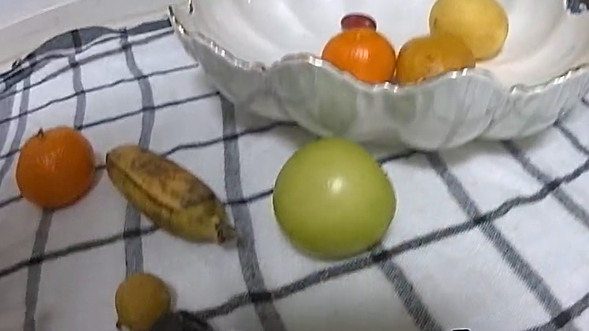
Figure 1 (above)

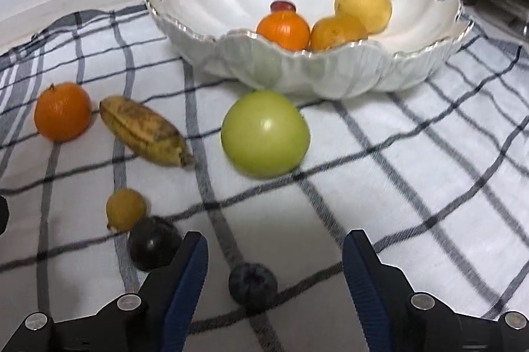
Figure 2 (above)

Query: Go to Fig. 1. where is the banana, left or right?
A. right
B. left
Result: B
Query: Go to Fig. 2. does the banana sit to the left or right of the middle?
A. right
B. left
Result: B
